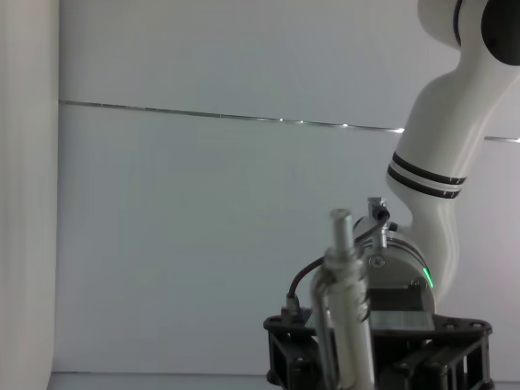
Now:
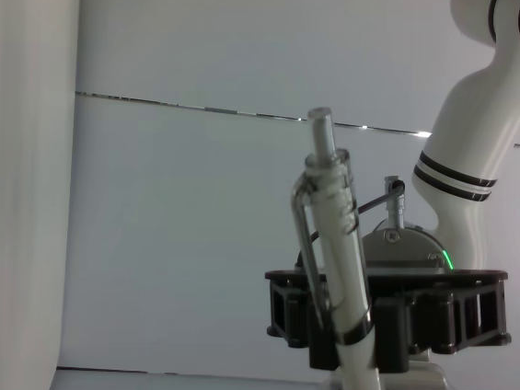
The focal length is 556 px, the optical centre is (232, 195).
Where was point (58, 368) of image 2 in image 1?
[53, 373]
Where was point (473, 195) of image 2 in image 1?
[444, 193]
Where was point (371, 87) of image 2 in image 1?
[349, 86]
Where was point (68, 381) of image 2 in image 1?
[64, 384]
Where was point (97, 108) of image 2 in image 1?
[81, 115]
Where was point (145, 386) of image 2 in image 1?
[140, 386]
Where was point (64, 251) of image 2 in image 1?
[54, 257]
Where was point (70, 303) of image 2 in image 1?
[62, 308]
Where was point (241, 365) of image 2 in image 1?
[233, 361]
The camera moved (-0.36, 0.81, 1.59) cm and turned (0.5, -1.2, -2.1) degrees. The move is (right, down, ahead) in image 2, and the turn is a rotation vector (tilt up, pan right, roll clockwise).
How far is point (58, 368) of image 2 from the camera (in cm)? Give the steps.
Match in image 1: (53, 373)
Lens distortion: small
Corrected for the turn = (53, 373) rotated by (-0.5, 1.2, 2.1) degrees = (59, 371)
Disparity in y = 371 - 368 = 3 px, too small to triangulate
Estimated depth: about 81.5 cm
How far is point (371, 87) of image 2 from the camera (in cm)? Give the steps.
Match in image 1: (349, 86)
Lens distortion: small
Corrected for the turn = (349, 86) rotated by (-0.5, 1.2, 2.1) degrees = (365, 95)
Disparity in y = 95 - 87 = 8 px, too small to triangulate
Estimated depth: about 72.5 cm
